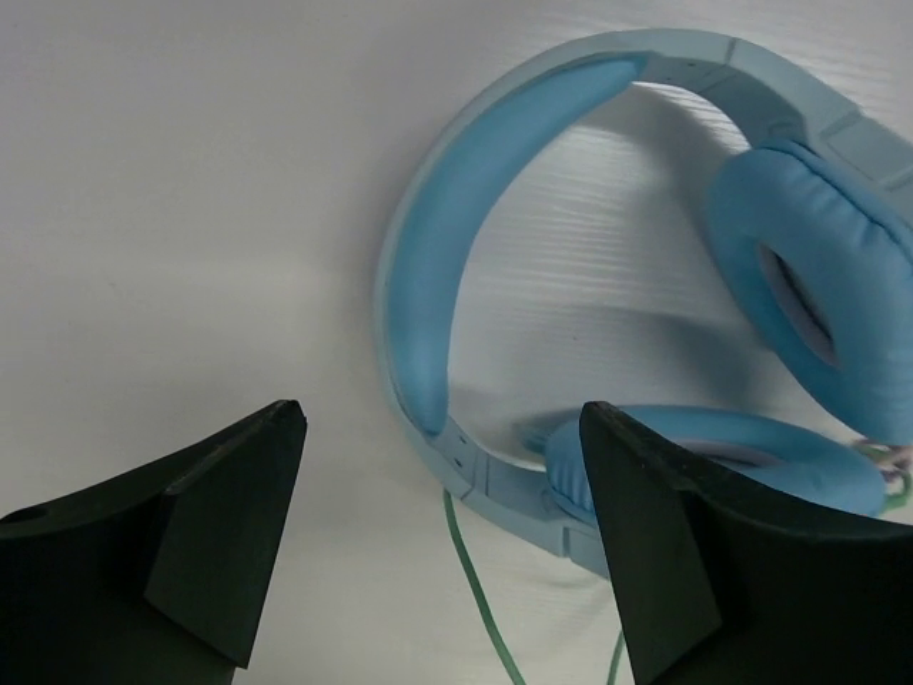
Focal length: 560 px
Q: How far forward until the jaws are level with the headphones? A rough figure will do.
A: 2 inches.
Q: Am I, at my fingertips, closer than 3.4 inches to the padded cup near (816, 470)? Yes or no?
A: No.
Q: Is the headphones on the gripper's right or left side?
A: Right.
